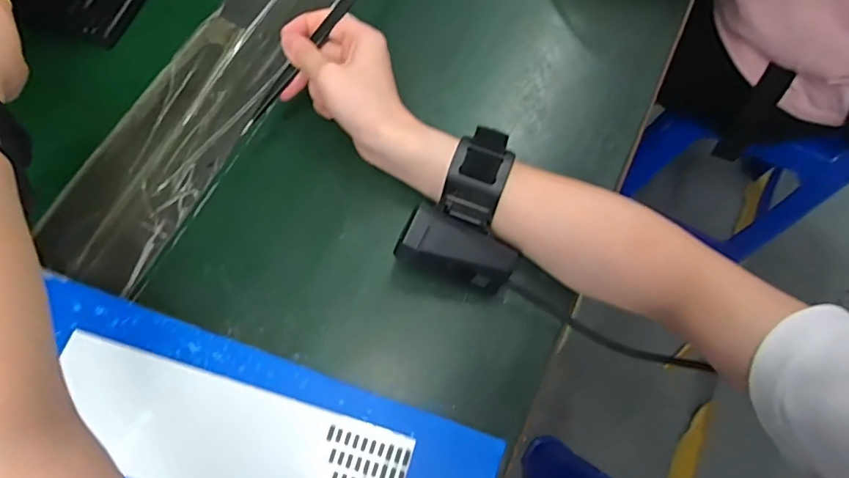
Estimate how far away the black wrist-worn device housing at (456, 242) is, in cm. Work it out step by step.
Edges: (405, 227), (508, 278)
Real size ≈ 6.9 cm
Apparent size = √((508 − 405)² + (278 − 227)²) = 115 px
Focal length ≈ 490 px
Distance from the camera = focal length × real size ÷ apparent size = 490 × 6.9 ÷ 115 = 29.4 cm
